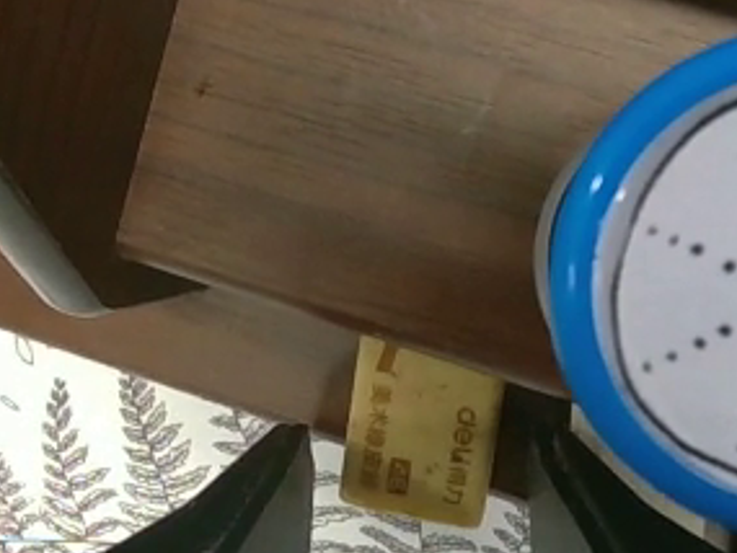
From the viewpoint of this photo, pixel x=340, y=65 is 0.118 metres away.
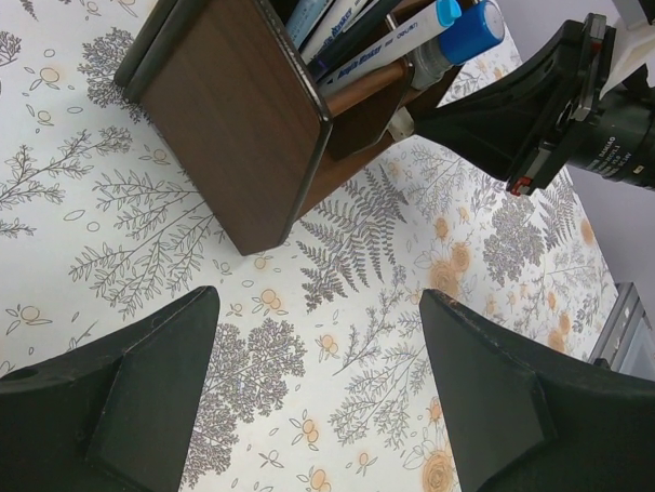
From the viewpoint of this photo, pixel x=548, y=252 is 0.560 metres away.
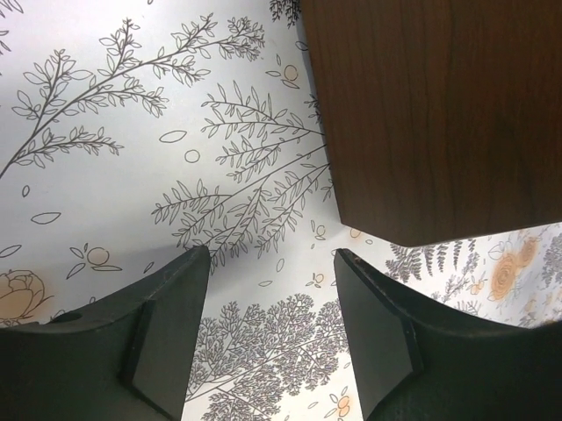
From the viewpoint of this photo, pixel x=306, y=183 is 0.180 metres away.
